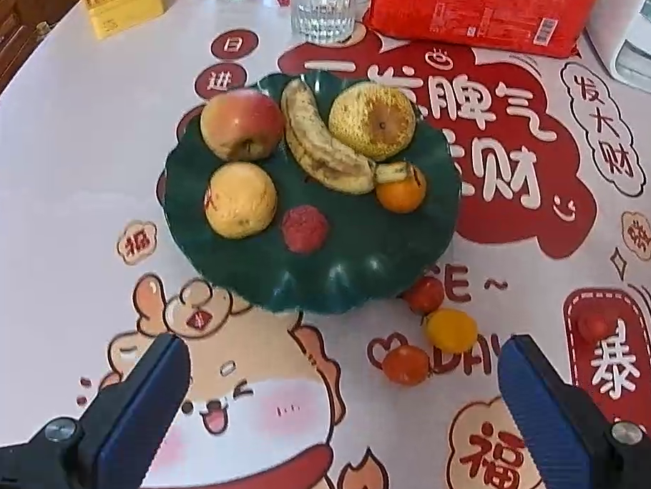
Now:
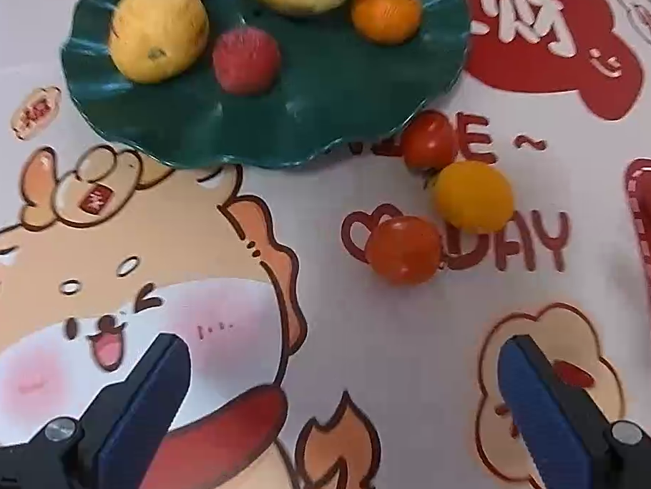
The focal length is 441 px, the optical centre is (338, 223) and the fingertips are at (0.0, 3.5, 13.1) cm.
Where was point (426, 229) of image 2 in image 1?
[419, 354]
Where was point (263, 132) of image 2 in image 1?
[319, 288]
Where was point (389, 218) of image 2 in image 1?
[397, 343]
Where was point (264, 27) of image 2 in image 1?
[317, 205]
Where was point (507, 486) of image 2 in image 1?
out of view
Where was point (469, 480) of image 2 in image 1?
out of view
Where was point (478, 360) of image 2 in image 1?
[450, 430]
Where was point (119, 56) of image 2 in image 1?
[216, 223]
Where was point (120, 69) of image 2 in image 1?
[215, 230]
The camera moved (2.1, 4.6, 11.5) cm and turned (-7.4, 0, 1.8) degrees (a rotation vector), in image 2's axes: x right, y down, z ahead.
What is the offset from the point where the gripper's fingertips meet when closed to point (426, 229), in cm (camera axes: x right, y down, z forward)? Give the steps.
In image 1: (419, 354)
Lens distortion: too large to triangulate
Estimated depth: about 17.4 cm
Right of the camera = (x - centre x) * depth / focal length = (426 - 338) * 17.4 / 441 = 3.5 cm
Down from the camera = (y - centre y) * depth / focal length = (229 - 223) * 17.4 / 441 = 0.2 cm
From the fingertips = (right, down, depth) - fingertips = (3.5, 0.2, 17.4) - (0.0, 3.5, 13.1) = (3.5, -3.3, 4.3) cm
If I closed now, would that point be between the fingertips? no
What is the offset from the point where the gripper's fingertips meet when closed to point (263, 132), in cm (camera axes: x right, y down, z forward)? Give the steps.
In image 1: (319, 288)
Lens distortion: small
Without the rotation = (319, 288) rotated by (7.4, 0, -1.8) degrees = (320, 231)
Disparity in y = 231 - 132 = 99 px
Pixels from centre = 231 - 223 = 8 px
Depth = (focal length * move down - pixels from centre * move ahead) / disparity = (441 * 4.6 - 8 * 11.5) / 99 = (2028.6 - 92) / 99 = 1936.6 / 99 = 19.6 cm
Right of the camera = (x - centre x) * depth / focal length = (263 - 338) * 19.6 / 441 = -3.3 cm
Down from the camera = (y - centre y) * depth / focal length = (132 - 223) * 19.6 / 441 = -4.0 cm
From the fingertips = (right, down, depth) - fingertips = (-3.3, -4.0, 19.6) - (0.0, 3.5, 13.1) = (-3.3, -7.5, 6.5) cm
If I closed now, would that point be between the fingertips? no
